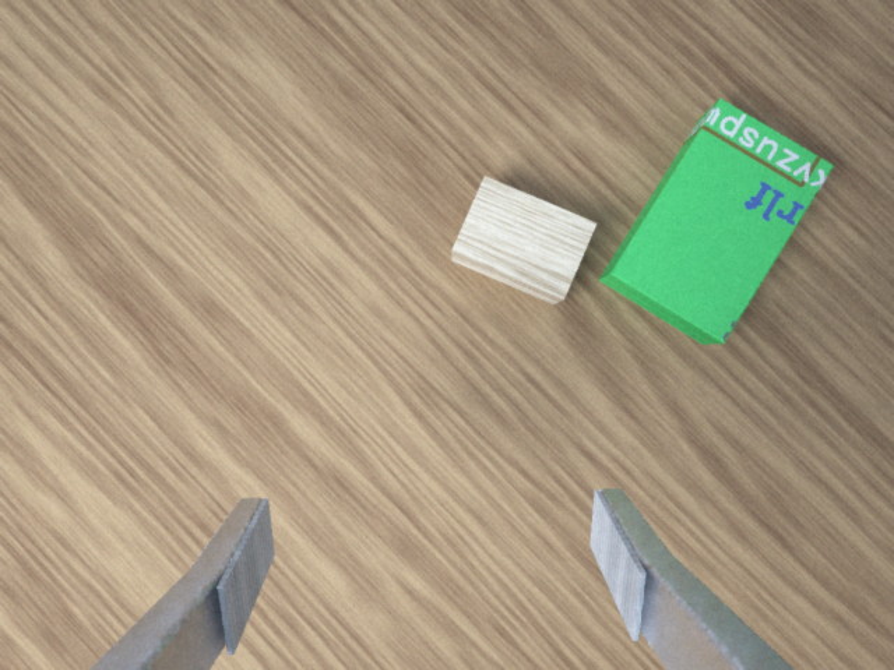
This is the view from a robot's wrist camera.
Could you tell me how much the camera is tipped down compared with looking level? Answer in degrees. 87 degrees.
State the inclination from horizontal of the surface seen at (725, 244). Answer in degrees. 0 degrees.
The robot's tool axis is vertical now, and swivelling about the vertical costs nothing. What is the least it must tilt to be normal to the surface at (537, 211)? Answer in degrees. 0 degrees.
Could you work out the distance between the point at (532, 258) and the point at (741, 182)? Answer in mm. 83 mm.
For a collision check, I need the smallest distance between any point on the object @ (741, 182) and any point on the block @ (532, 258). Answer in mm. 12 mm.
